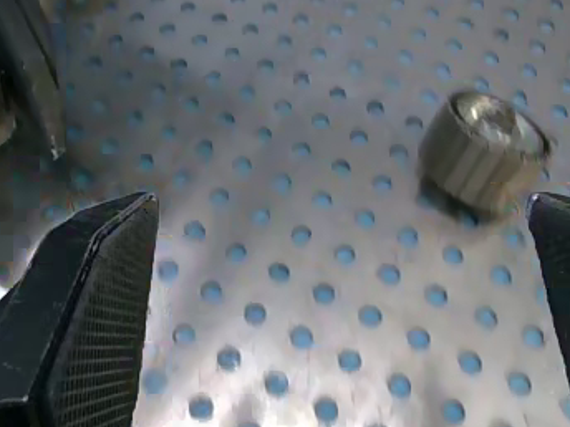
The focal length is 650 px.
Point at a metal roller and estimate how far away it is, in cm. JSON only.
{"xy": [483, 151], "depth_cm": 21.5}
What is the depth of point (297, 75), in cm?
26.0
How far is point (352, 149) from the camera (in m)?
0.239
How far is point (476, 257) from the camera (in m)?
0.215
